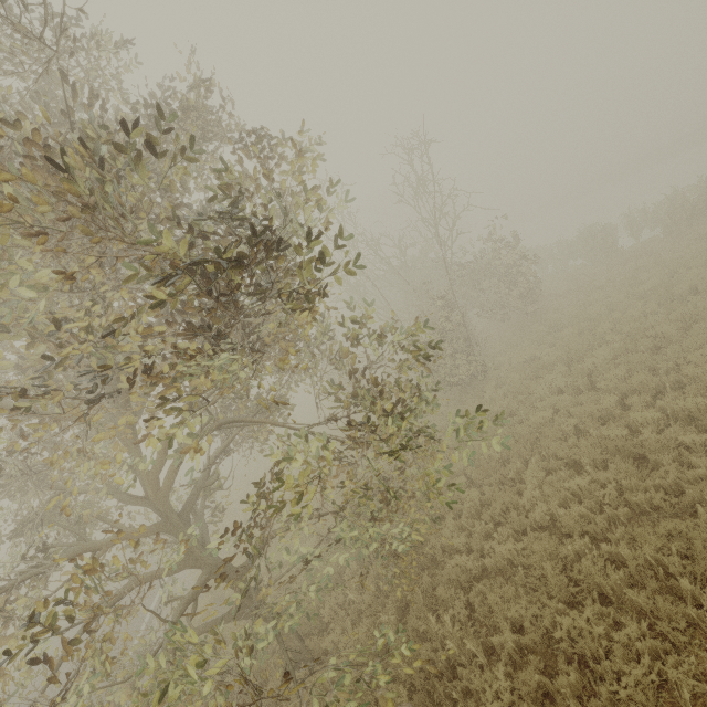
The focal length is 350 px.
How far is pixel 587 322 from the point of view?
46.9 ft

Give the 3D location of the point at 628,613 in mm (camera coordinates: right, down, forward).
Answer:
(4232, 4010, 5449)

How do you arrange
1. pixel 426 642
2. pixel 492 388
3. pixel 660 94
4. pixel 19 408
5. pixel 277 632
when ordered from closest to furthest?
pixel 19 408
pixel 277 632
pixel 426 642
pixel 492 388
pixel 660 94

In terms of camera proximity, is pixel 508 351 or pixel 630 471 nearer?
pixel 630 471

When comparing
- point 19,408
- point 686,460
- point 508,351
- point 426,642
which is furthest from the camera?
point 508,351

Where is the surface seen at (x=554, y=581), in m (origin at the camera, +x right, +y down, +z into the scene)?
(3.41, 3.88, 6.02)

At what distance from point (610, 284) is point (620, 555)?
13.7 meters

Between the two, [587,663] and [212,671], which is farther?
[587,663]

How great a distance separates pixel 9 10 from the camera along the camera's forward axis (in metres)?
4.29

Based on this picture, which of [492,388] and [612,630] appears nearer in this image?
[612,630]

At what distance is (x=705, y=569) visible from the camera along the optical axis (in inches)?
206

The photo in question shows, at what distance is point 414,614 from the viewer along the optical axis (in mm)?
6852

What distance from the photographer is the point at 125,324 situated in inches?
121

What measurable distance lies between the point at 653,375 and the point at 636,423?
8.36 feet

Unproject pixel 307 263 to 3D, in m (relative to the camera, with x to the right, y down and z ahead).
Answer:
(-0.43, -0.84, 3.31)

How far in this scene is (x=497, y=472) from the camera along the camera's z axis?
908cm

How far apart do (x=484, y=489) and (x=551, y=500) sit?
189cm

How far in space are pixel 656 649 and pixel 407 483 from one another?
432 cm

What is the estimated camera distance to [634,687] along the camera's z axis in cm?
439
